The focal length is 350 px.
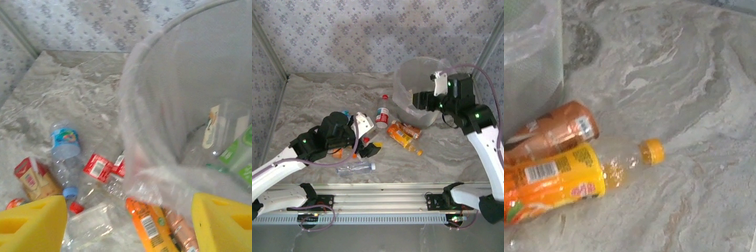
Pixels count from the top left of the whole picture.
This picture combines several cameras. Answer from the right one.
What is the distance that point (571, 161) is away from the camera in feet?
1.188

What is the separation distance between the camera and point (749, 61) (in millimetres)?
564

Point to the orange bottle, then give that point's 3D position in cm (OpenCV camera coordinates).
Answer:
(543, 182), at (-8.9, 5.9, 34.5)

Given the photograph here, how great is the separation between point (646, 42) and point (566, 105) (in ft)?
0.747

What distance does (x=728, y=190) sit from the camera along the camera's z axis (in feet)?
1.394

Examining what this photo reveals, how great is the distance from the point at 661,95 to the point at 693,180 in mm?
140

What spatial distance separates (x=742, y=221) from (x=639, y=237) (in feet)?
0.386

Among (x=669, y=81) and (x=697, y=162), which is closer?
(x=697, y=162)

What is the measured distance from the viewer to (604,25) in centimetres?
59.9

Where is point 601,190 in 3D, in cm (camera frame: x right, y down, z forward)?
(-3.2, 6.9, 36.9)

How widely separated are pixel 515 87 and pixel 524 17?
0.087 m

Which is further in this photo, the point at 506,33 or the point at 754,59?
the point at 754,59

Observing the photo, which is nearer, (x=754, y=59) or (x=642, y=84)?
(x=642, y=84)

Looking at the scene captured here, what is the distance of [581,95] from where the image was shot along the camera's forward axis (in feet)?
1.643

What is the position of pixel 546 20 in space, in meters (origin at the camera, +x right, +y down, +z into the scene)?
(-0.077, -0.097, 0.312)

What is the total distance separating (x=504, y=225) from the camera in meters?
0.343

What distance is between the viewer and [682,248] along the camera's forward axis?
1.236 ft

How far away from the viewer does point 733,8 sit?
2.353 feet
